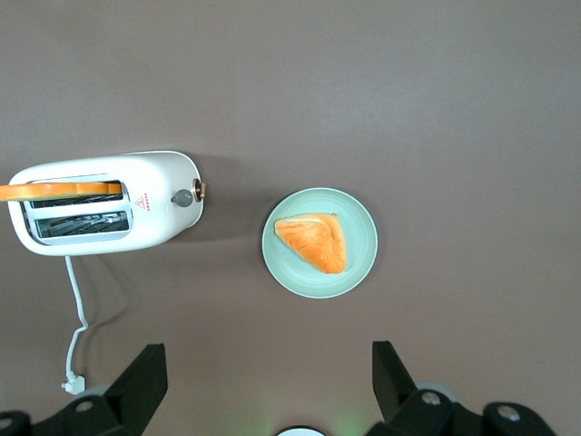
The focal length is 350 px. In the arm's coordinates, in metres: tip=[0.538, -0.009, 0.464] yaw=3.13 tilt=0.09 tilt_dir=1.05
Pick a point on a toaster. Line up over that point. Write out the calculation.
Toaster: pixel (158, 203)
Spot straight below the gripper: (301, 195)
Gap right in the image ≈ -0.183 m
Gap up in the image ≈ 0.014 m (measured in the arm's xy plane; from this camera angle, the point appears below the landing spot)
Image right, in the arm's axes = (cos(yaw), sin(yaw)) = (cos(3.13), sin(3.13)) = (-1.000, 0.012)
Image up, in the arm's axes = (-sin(yaw), cos(yaw)) = (-0.012, -1.000)
Move = gap right * image right + gap up * image up = -0.183 * (-1.000, 0.012) + 0.014 * (-0.012, -1.000) = (0.183, -0.016) m
New position = tip + move = (0.538, -0.009) + (0.183, -0.016) = (0.721, -0.025) m
Distance to move = sqrt(0.183^2 + (-0.016)^2) = 0.184 m
Lined up before the move (within 0.02 m)? 0.184 >= 0.02, so no
